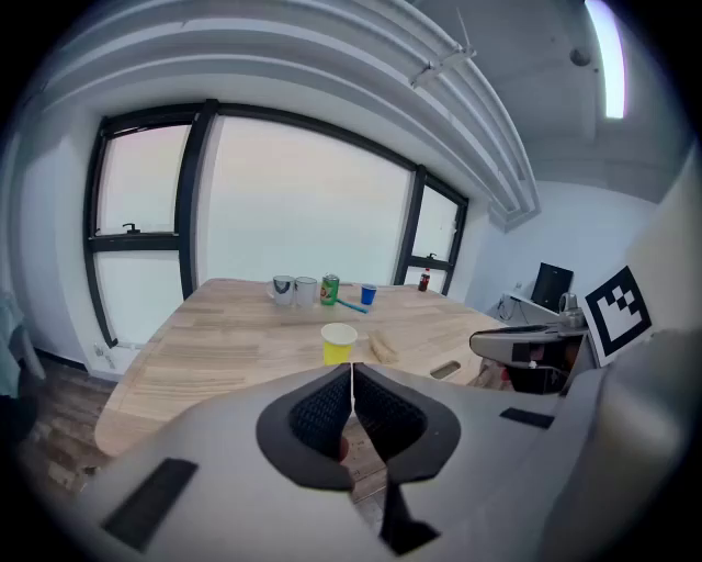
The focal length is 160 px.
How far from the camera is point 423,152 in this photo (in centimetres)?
106.7

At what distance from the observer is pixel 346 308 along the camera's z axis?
626 mm

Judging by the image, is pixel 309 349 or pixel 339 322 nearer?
pixel 309 349

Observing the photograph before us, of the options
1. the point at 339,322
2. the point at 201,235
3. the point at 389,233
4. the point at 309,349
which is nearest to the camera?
the point at 309,349

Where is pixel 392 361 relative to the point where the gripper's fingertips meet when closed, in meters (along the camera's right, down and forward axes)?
(0.093, 0.133, 0.258)

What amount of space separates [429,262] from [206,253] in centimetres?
200.3

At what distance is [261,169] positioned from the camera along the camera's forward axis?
0.848 m

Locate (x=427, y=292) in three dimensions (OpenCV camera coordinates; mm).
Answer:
(542, 64, 1095)

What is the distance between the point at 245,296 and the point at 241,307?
3.56 inches

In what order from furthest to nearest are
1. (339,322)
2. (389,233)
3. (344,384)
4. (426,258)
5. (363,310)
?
(426,258) → (389,233) → (363,310) → (339,322) → (344,384)

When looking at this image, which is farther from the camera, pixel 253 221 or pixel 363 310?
pixel 253 221

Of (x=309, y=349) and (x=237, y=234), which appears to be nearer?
(x=309, y=349)

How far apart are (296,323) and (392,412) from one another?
44.0 centimetres

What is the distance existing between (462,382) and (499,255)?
111.53 inches

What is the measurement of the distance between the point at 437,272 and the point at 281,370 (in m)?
2.041

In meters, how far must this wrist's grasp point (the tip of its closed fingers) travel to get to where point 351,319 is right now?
0.442

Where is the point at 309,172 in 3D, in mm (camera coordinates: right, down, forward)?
(-268, -749, 987)

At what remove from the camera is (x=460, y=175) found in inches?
49.28

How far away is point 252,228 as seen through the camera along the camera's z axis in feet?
3.077

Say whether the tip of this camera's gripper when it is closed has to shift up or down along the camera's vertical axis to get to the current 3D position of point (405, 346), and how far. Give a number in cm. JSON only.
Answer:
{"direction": "down", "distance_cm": 12.4}

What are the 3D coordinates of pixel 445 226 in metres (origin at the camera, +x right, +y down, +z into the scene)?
(1.149, -0.678, 1.762)

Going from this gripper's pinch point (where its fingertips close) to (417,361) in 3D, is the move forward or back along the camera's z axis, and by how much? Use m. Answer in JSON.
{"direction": "forward", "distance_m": 0.267}

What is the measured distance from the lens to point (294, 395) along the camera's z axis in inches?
2.63

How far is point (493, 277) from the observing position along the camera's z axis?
2113 millimetres

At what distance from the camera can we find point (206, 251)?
843 mm

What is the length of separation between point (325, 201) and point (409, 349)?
1.072 metres

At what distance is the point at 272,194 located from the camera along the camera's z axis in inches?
36.61
